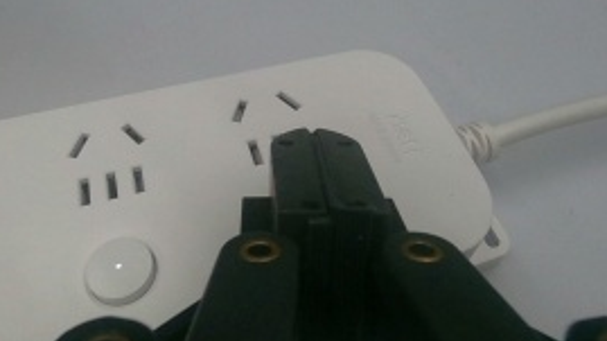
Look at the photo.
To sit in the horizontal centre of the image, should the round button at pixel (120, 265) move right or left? right
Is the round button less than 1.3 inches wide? Yes.
